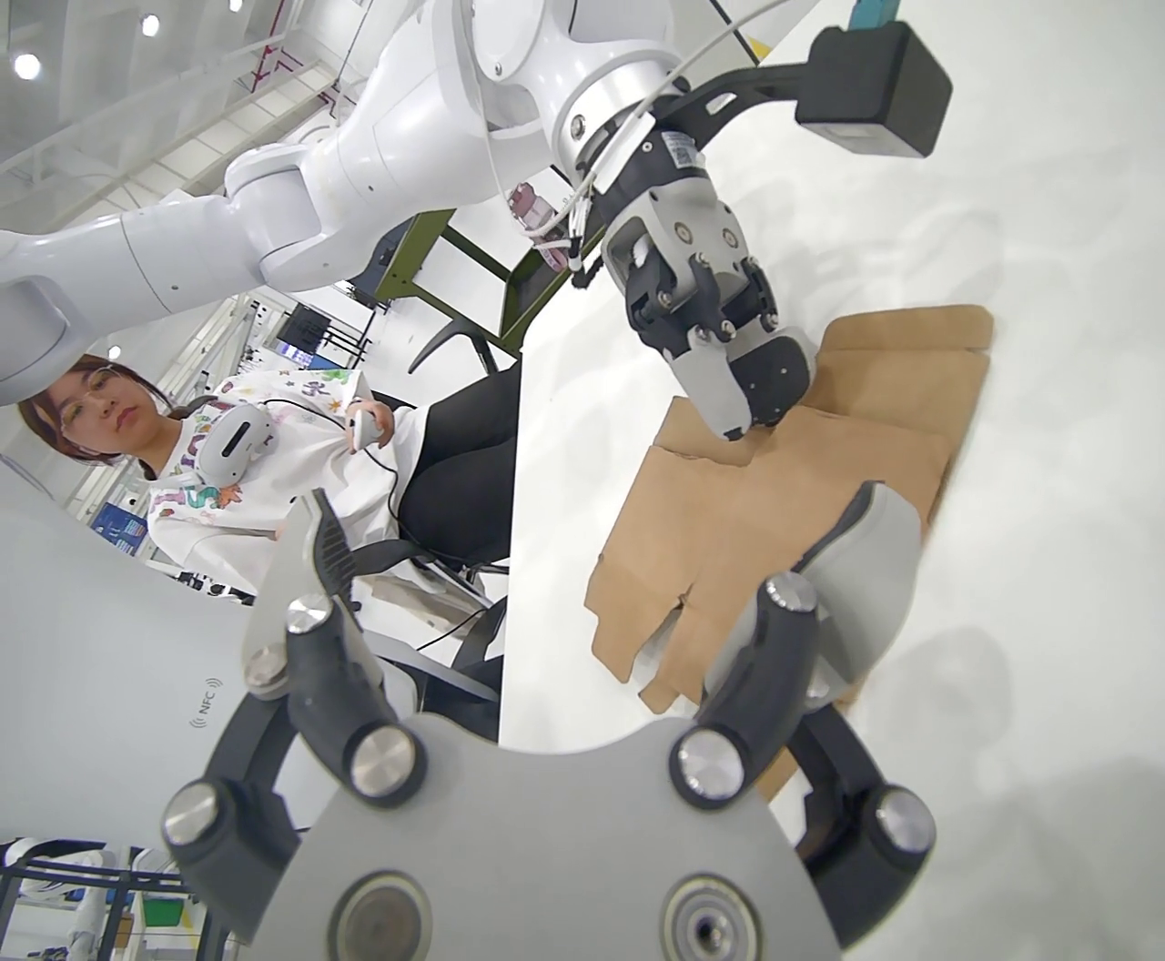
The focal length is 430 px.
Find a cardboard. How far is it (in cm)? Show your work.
Location: (714, 515)
Edges: (598, 618), (990, 317)
Span in pixels = √((990 − 598)² + (618 − 317)²) = 494 px
Actual span ≈ 26.4 cm
Distance = focal length × actual span / span in pixels = 430 × 26.4 / 494 = 23.0 cm
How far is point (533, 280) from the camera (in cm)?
110.8
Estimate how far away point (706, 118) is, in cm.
20.6
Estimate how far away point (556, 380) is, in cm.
49.3
